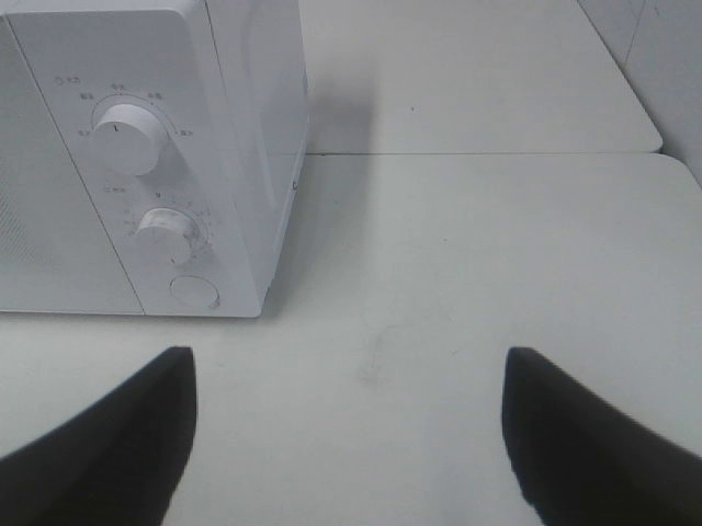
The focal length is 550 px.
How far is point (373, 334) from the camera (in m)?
0.43
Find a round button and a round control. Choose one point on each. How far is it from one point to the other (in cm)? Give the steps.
Round button: at (193, 290), depth ≈ 40.7 cm
Round control: at (129, 137), depth ≈ 29.8 cm
Offset across the image ≈ 9.3 cm
Depth offset = 40.7 - 29.8 = 10.9 cm
Distance = sqrt(offset across the image^2 + depth offset^2) = sqrt(9.3^2 + 10.9^2) = 14.3 cm
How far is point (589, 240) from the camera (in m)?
0.49
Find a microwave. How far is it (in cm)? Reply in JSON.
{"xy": [155, 115], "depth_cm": 30.5}
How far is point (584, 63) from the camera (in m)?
0.74
